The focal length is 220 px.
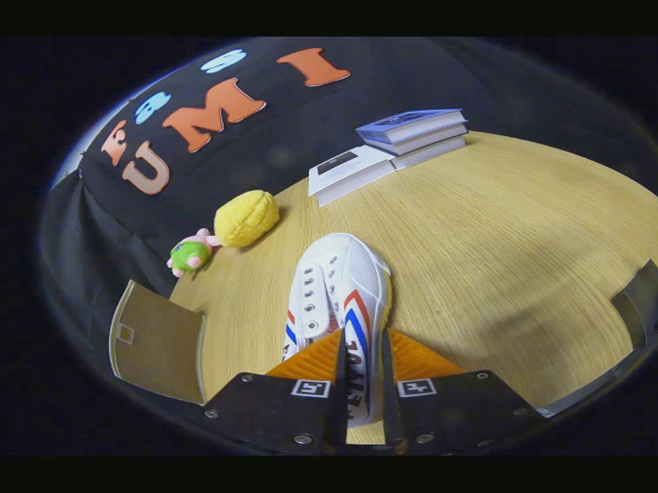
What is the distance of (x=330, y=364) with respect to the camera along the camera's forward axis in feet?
0.314

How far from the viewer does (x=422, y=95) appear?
49.2cm

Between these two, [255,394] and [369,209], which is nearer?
[255,394]

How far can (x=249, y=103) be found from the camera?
1.702 feet

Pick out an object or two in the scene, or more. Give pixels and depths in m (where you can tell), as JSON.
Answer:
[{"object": "yellow pineapple-shaped plush", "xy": [246, 217], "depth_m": 0.378}, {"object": "brown panel", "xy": [157, 342]}, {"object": "white canvas sneaker", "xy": [340, 300]}, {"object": "wooden tabletop", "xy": [510, 240], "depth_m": 0.135}]

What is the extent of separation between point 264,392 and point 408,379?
6.0 cm

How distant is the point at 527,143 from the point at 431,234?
287 millimetres

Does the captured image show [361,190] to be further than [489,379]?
Yes

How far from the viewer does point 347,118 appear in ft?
1.898

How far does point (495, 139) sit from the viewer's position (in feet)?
0.905

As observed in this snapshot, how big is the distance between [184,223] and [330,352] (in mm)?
979

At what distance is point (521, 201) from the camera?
0.152 m

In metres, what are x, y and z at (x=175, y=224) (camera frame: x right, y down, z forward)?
(-0.693, -0.116, 0.826)

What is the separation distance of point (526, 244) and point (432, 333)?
4.29 inches

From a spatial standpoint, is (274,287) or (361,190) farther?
(361,190)

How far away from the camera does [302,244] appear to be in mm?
317

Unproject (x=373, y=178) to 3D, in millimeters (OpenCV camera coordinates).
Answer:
(69, -129, 349)

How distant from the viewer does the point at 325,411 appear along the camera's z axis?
2.18 inches
